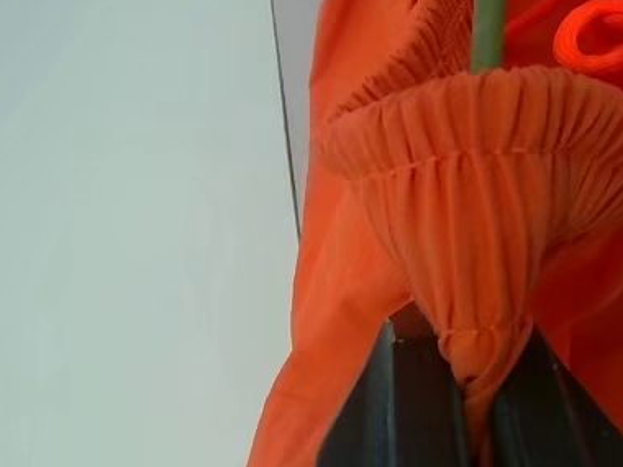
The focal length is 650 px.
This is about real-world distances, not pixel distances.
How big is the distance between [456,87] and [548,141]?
0.01 m

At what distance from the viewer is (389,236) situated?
6.8 centimetres

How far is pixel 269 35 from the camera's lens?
399mm

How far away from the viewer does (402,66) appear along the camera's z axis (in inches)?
3.40

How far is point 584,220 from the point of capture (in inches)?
2.62

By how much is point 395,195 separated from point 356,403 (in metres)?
0.02

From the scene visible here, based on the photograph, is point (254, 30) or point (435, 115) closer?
point (435, 115)

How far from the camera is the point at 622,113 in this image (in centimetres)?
6.0

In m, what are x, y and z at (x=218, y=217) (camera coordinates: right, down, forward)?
(-0.052, -0.009, 0.380)

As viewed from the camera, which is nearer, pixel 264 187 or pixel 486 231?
pixel 486 231

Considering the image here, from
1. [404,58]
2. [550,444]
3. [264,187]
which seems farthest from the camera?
[264,187]

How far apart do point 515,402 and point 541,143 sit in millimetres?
26

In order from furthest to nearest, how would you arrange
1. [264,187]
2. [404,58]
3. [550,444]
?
1. [264,187]
2. [404,58]
3. [550,444]

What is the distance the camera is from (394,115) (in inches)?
2.50

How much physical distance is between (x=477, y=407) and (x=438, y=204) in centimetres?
2.1

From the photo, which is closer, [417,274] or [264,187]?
[417,274]

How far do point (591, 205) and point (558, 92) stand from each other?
14 millimetres

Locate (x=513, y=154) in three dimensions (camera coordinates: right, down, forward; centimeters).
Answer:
(2.0, -0.8, 6.2)

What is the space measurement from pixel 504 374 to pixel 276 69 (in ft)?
1.12

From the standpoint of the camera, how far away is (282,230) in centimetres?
34.4

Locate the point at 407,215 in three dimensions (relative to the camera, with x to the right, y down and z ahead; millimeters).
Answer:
(10, -2, 66)

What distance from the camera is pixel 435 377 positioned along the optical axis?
0.06 m

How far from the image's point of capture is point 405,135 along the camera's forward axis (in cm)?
6.4
